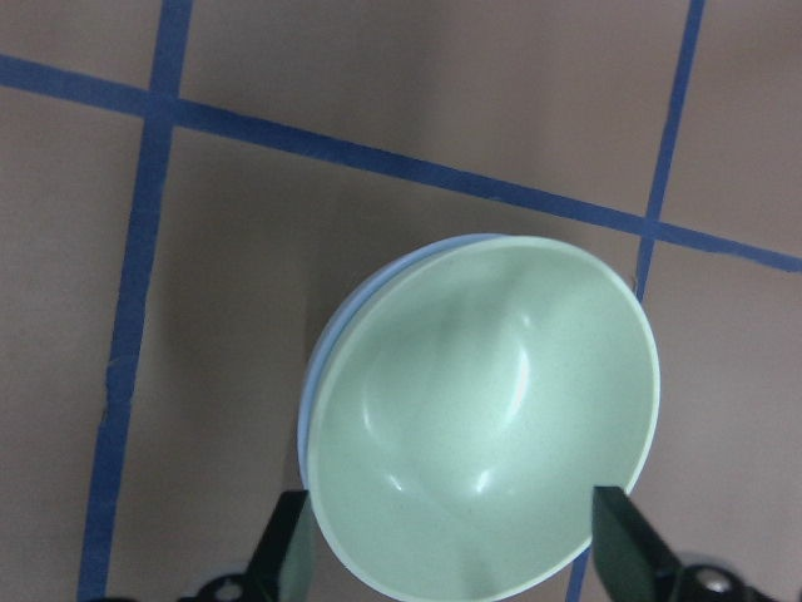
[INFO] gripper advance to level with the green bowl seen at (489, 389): 0.115 m
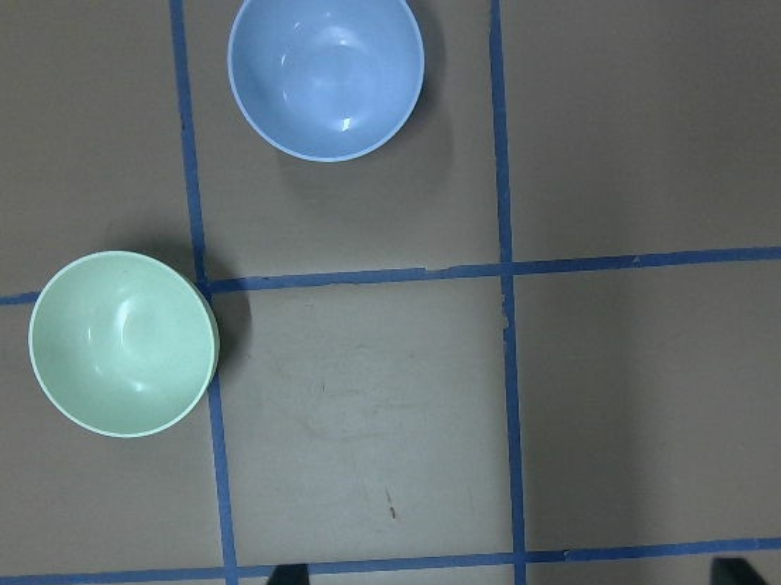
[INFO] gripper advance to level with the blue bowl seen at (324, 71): 0.361 m
